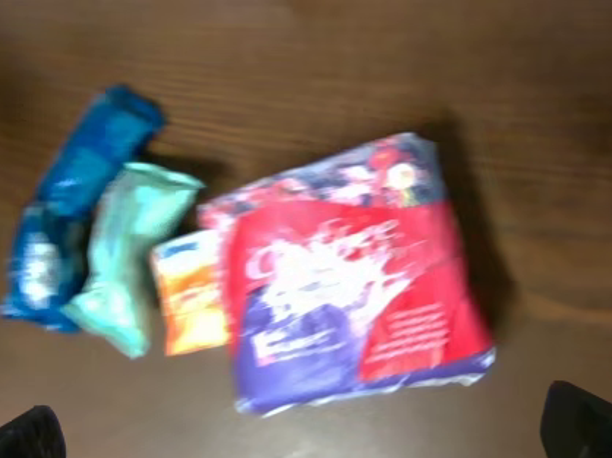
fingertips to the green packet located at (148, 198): 0.22 meters.
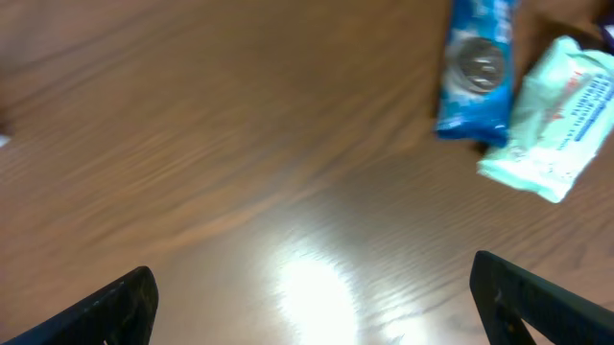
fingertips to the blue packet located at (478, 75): 0.23 meters.
